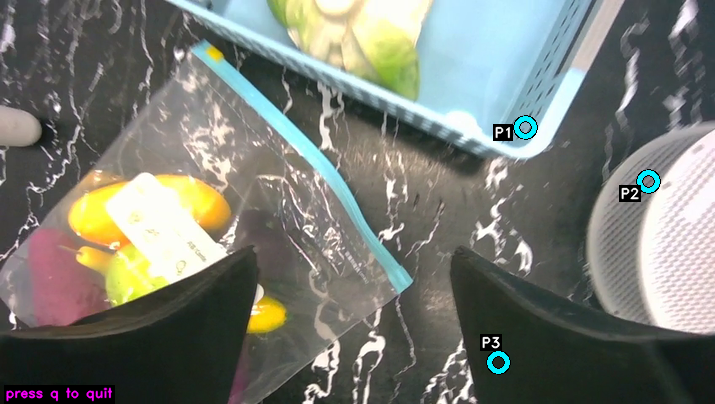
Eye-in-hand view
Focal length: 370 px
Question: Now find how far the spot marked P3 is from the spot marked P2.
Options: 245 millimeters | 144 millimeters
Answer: 245 millimeters

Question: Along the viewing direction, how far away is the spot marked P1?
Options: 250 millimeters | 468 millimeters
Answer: 250 millimeters

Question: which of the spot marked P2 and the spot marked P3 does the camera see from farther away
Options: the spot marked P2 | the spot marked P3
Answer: the spot marked P2

